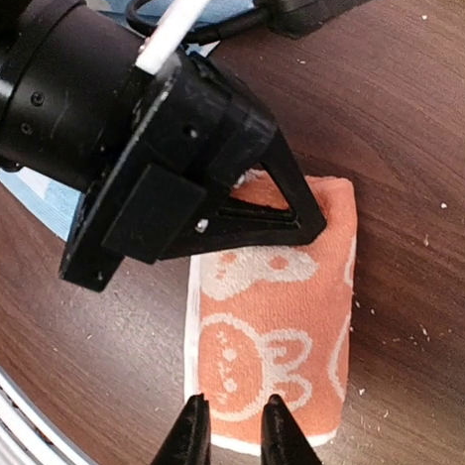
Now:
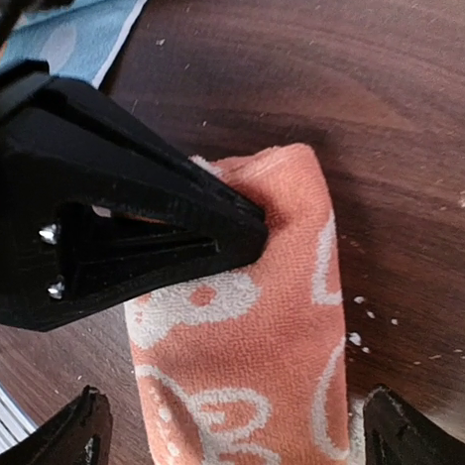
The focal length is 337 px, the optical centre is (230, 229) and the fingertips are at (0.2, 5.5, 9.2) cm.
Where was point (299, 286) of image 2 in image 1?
[340, 268]
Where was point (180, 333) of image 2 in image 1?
[262, 287]
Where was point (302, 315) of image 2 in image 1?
[338, 288]
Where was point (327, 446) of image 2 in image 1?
[337, 384]
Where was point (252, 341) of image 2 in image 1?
[311, 298]
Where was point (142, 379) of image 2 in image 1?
[210, 326]
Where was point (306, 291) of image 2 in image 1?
[342, 273]
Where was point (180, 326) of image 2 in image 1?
[262, 281]
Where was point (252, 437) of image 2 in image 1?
[299, 369]
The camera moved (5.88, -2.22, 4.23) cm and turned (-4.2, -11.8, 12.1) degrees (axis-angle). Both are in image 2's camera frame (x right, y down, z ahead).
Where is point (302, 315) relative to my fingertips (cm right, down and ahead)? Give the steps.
In image 1: (338, 288)
Lens distortion: small
Without the rotation = (338, 288) rotated by (4.2, 11.8, -12.1) degrees = (428, 234)
Parallax in x = 428 − 302 = 126 px
Pixels from centre = 428 − 230 = 198 px
Depth = (focal length × move right − pixels from centre × move ahead) ÷ parallax = (337 × 5.88 − 198 × 4.23) ÷ 126 = (1981.56 − 837.54) ÷ 126 = 1144.02 ÷ 126 = 9.1 cm
Right of the camera = (x − centre x) × depth ÷ focal length = (302 − 230) × 9.1 ÷ 337 = 1.9 cm
Down from the camera = (y − centre y) × depth ÷ focal length = (315 − 229) × 9.1 ÷ 337 = 2.3 cm
From the fingertips = (right, down, depth) − fingertips = (1.9, 2.3, 9.1) − (0.2, 5.5, 9.2) = (1.7, -3.2, -0.1) cm
Between the fingers? no
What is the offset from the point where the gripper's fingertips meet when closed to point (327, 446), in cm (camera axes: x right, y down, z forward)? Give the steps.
In image 1: (337, 384)
Lens distortion: large, but it mostly cancels out here
Without the rotation = (337, 384) rotated by (4.2, 11.8, -12.1) degrees = (446, 334)
Parallax in x = 446 − 327 = 119 px
Pixels from centre = 446 − 230 = 216 px
Depth = (focal length × move right − pixels from centre × move ahead) ÷ parallax = (337 × 5.88 − 216 × 4.23) ÷ 119 = (1981.56 − 913.68) ÷ 119 = 1067.88 ÷ 119 = 9.0 cm
Right of the camera ≈ 3.2 cm
Down from the camera ≈ 7.0 cm
From the fingertips = (right, down, depth) − fingertips = (3.2, 7.0, 9.0) − (0.2, 5.5, 9.2) = (3.0, 1.5, -0.2) cm
Between the fingers? maybe
